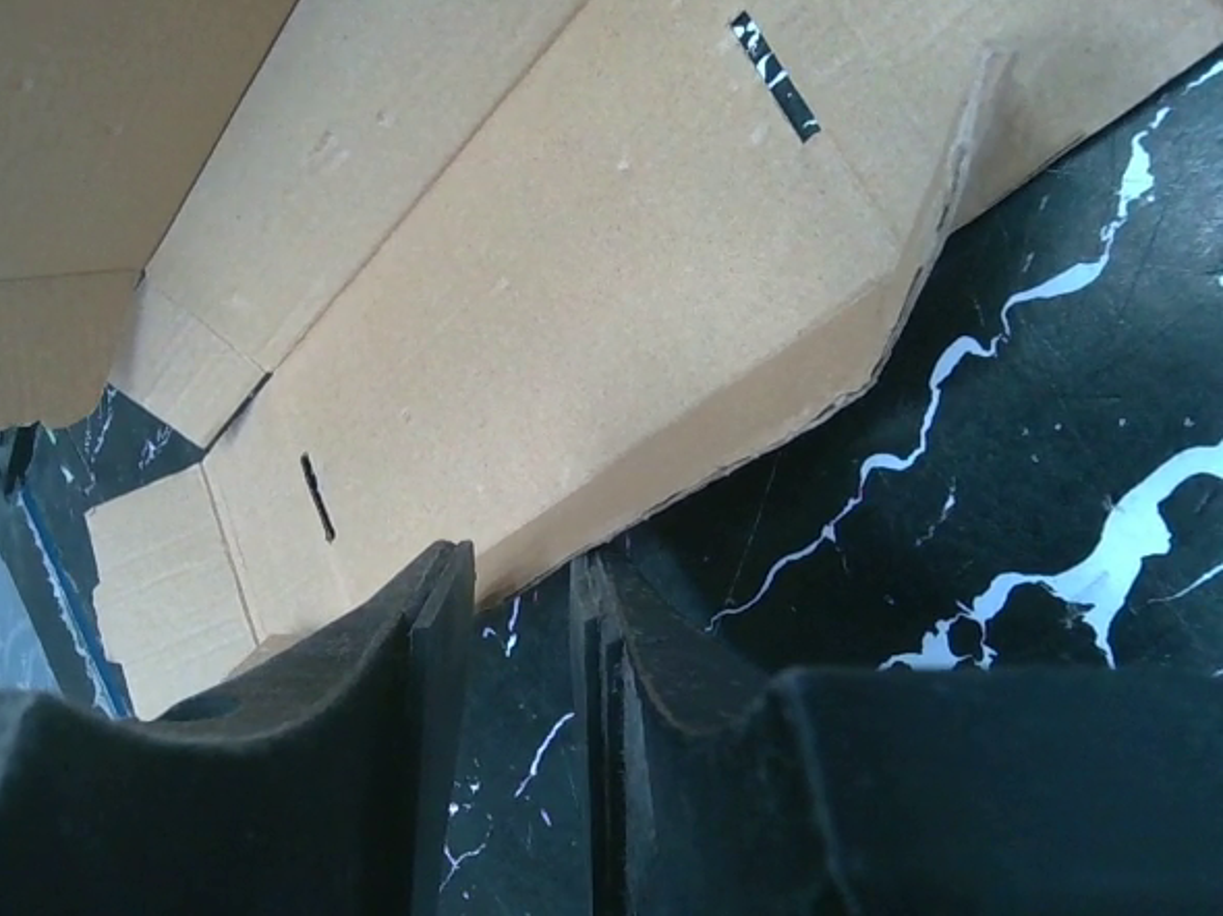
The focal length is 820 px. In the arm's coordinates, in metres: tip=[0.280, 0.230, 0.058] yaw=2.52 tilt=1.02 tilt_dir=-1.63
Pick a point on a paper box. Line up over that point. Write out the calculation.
Paper box: at (581, 270)
Where the gripper would land: (645, 528)
Error right in the image ≈ -0.016 m
Error up in the image ≈ 0.058 m
Image right, in the arm's axes = (cos(yaw), sin(yaw)) = (cos(2.52), sin(2.52)) = (-0.813, 0.582)
Image up, in the arm's axes = (-sin(yaw), cos(yaw)) = (-0.582, -0.813)
Move = error right × image right + error up × image up = -0.016 × (-0.813, 0.582) + 0.058 × (-0.582, -0.813) = (-0.021, -0.056) m
Target = tip + move = (0.280, 0.230) + (-0.021, -0.056) = (0.259, 0.174) m
Distance to move = √((-0.021)² + (-0.056)²) = 0.060 m
Lined up before the move (within 0.02 m)? 0.060 ≥ 0.02, so no
